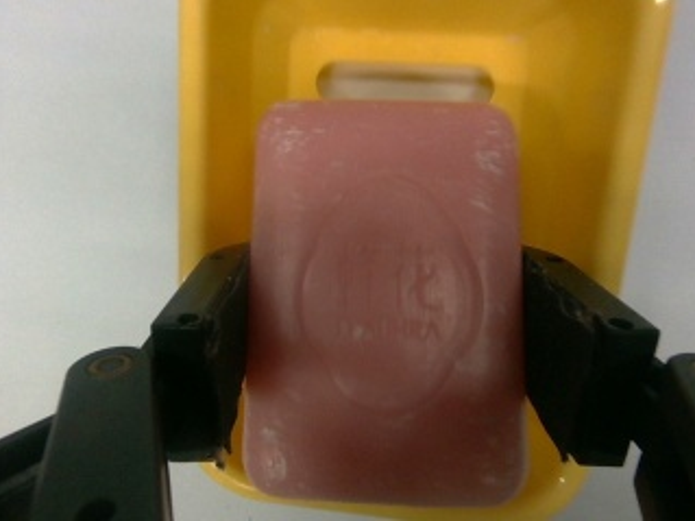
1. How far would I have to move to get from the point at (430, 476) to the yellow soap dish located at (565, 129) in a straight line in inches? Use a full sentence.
The real-world distance between the point at (430, 476) and the yellow soap dish located at (565, 129) is approximately 3.1 in.
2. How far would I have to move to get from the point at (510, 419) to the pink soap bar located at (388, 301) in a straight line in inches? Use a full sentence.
The real-world distance between the point at (510, 419) and the pink soap bar located at (388, 301) is approximately 1.1 in.
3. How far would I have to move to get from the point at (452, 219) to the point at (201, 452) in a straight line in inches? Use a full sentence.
The real-world distance between the point at (452, 219) and the point at (201, 452) is approximately 2.1 in.
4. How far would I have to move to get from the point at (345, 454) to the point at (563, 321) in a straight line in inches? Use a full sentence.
The real-world distance between the point at (345, 454) and the point at (563, 321) is approximately 1.6 in.
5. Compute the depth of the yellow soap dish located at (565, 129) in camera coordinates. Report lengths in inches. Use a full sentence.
Along the camera's viewing axis, the yellow soap dish located at (565, 129) is 4.2 in out.
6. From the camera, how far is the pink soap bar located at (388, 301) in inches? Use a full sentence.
From where the picture was taken, the pink soap bar located at (388, 301) is about 3.1 in away.
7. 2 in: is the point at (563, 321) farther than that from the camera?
yes
